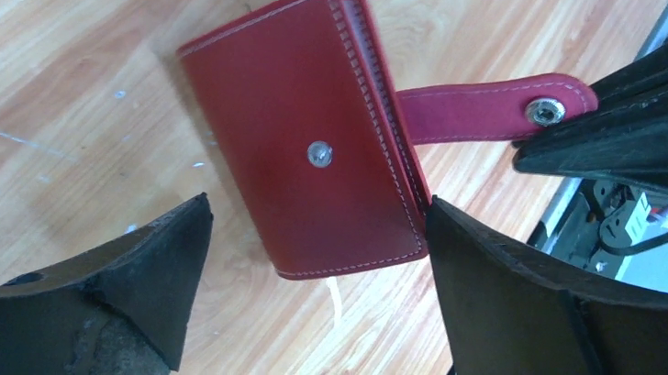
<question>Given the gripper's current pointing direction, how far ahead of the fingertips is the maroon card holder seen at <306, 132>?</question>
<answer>About 1.4 cm, forward only.</answer>
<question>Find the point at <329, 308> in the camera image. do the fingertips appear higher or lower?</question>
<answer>In the camera image, the fingertips appear higher than the point at <329, 308>.</answer>
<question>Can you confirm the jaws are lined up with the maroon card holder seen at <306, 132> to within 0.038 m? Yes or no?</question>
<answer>Yes</answer>
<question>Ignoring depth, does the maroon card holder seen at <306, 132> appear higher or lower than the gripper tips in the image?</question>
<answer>The maroon card holder seen at <306, 132> is higher in the image.</answer>
